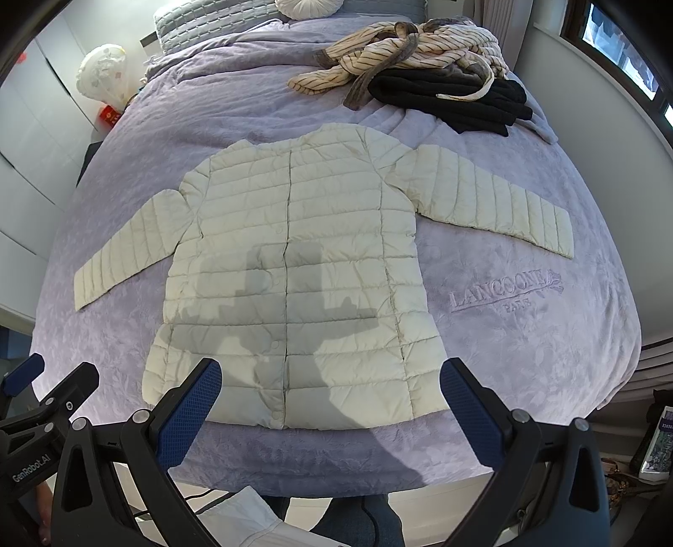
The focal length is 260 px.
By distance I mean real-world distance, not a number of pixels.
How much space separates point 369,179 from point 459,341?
28.2 cm

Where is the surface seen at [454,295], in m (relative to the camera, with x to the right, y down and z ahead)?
(0.173, 0.015, 0.338)

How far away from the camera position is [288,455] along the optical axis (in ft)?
0.845

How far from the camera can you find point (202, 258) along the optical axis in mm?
369

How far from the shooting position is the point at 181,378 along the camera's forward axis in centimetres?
28.8

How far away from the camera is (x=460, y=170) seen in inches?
14.80

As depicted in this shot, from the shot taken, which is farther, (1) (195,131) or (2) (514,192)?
(1) (195,131)

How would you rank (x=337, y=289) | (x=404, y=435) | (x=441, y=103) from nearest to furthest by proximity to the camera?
1. (x=404, y=435)
2. (x=337, y=289)
3. (x=441, y=103)

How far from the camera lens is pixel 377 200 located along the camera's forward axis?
375 millimetres

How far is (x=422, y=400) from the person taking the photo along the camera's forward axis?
0.831 feet

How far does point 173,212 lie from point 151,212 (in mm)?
68

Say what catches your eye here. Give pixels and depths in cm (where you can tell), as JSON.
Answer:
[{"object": "black garment", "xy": [454, 103], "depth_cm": 43.4}, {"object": "embroidered logo", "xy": [504, 288], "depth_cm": 33.2}, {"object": "striped garment", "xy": [403, 55]}]

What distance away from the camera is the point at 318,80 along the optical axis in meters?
0.521

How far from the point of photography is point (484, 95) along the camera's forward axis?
415 millimetres

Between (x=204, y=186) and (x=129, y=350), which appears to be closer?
(x=129, y=350)

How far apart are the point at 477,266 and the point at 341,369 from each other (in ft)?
0.827

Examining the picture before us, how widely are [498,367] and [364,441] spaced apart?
198mm

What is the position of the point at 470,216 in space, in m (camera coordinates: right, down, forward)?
(0.220, -0.108, 0.359)
